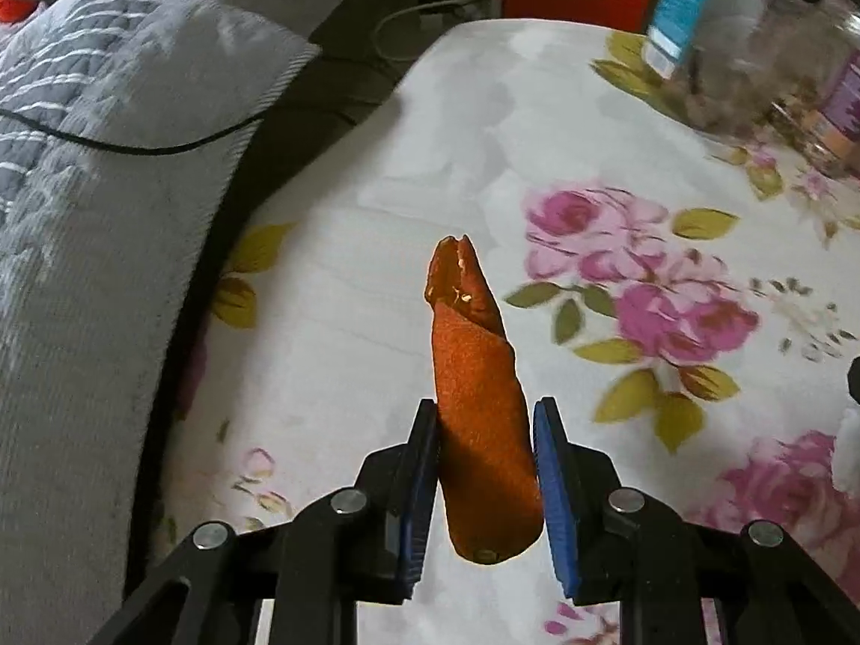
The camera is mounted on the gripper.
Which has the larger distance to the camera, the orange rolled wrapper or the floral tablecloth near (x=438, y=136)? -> The floral tablecloth
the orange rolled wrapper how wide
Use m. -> 0.02m
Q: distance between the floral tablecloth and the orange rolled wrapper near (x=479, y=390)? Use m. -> 0.24m
